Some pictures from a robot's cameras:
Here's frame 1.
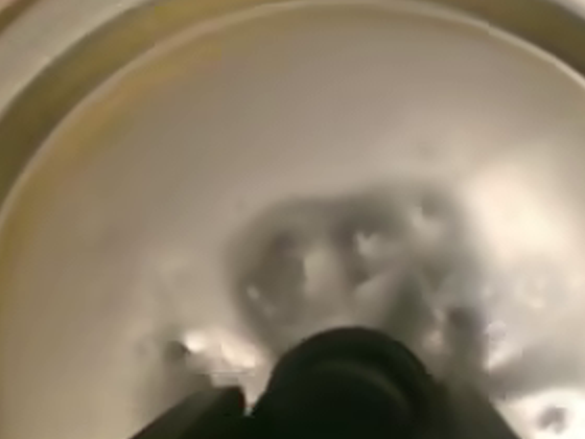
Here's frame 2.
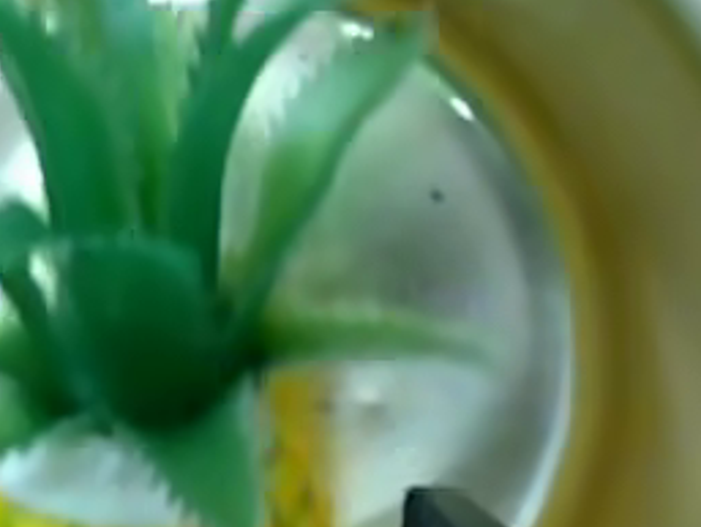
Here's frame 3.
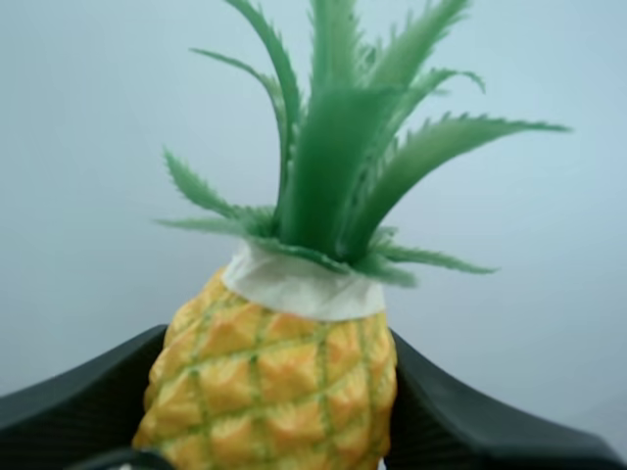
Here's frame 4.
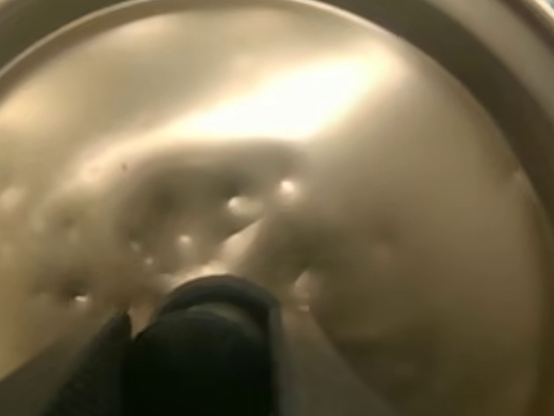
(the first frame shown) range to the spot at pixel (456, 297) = 6 in
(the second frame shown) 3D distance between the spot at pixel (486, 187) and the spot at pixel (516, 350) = 1 in
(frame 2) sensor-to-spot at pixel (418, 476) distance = 7 in
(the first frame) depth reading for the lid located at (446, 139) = 6 in
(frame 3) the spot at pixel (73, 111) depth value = 12 in
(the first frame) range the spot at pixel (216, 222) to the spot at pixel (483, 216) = 2 in
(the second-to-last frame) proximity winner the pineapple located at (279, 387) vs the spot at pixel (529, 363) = the pineapple located at (279, 387)
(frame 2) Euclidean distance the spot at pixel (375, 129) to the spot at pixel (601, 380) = 2 in
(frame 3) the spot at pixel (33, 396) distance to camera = 3 in
